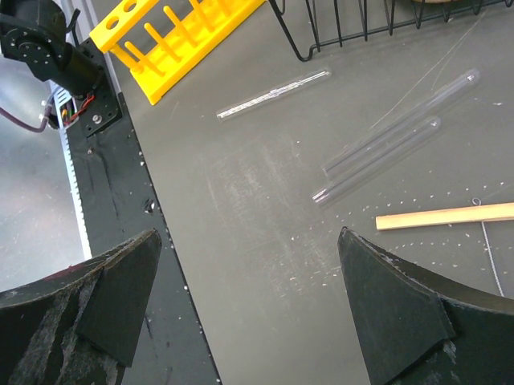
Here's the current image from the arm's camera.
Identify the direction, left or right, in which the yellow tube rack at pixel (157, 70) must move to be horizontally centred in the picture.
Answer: Right
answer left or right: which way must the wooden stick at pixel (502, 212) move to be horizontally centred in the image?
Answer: Left
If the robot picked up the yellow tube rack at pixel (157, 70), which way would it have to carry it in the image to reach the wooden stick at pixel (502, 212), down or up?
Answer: Down
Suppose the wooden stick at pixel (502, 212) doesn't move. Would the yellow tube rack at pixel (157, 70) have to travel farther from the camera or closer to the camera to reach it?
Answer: Closer
